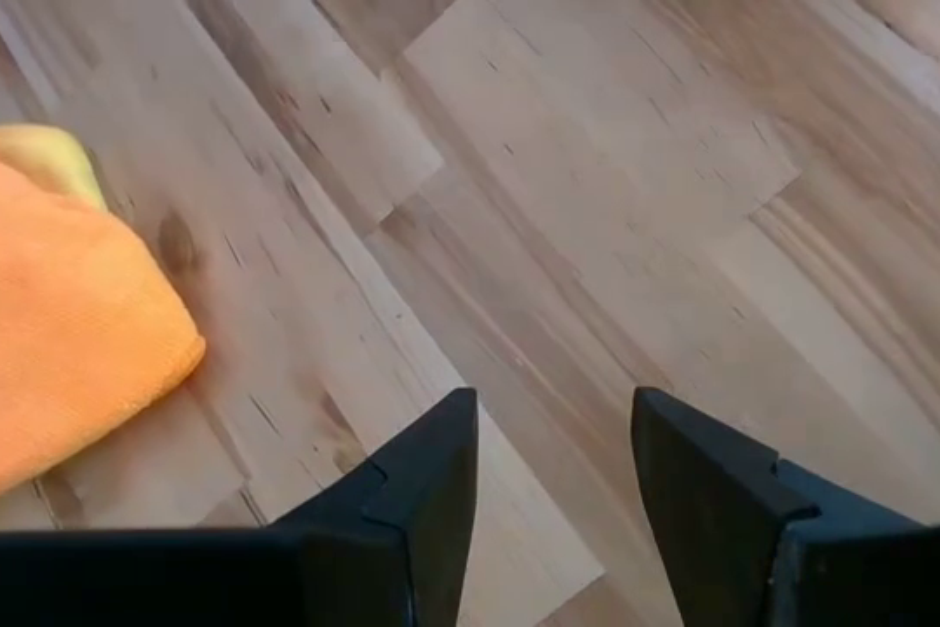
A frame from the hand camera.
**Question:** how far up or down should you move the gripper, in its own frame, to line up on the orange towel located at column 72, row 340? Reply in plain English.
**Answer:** Go 2.4 cm down.

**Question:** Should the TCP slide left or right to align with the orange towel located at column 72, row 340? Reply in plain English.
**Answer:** Left for the orange towel located at column 72, row 340.

